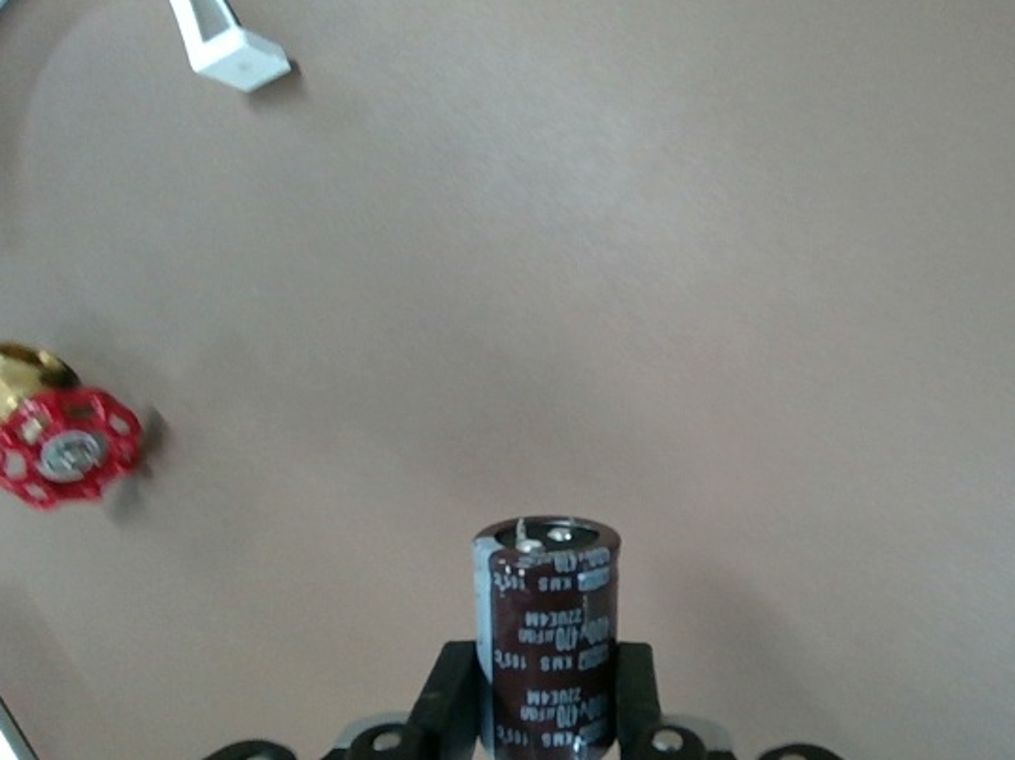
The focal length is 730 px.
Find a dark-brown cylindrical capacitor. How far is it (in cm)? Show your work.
Position in the image: (544, 568)
Edges: (478, 646), (615, 646)
Apparent size = 615 - 478 = 137 px
Real size ≈ 2.8 cm
Distance from the camera = focal length · real size / apparent size = 730 · 2.8 / 137 = 14.9 cm
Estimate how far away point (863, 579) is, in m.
0.240
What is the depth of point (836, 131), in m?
0.235
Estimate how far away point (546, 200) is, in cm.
25.9
